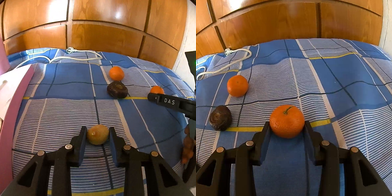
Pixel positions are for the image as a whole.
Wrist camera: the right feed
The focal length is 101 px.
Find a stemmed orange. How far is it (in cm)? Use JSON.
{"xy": [287, 121], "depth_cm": 9.6}
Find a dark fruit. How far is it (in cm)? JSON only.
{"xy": [220, 118], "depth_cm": 11.9}
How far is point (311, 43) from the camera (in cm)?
27.3
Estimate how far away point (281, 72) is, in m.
0.190
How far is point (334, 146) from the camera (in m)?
0.068
